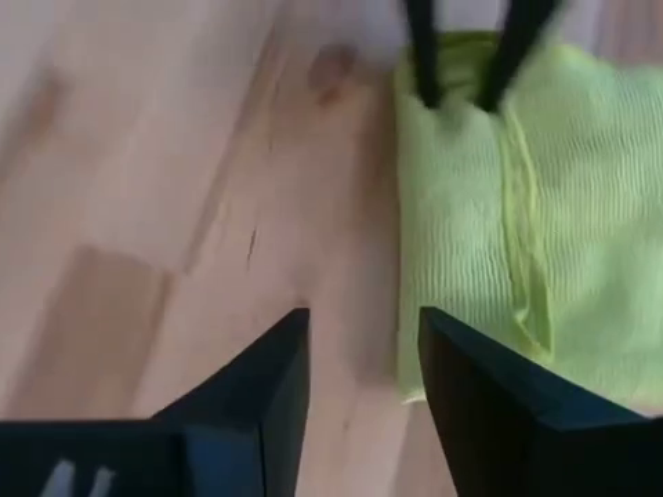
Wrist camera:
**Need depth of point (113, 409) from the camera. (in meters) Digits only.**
0.146

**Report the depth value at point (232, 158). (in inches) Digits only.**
6.8

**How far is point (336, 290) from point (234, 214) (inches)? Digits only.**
1.9

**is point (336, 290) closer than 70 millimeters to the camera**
No

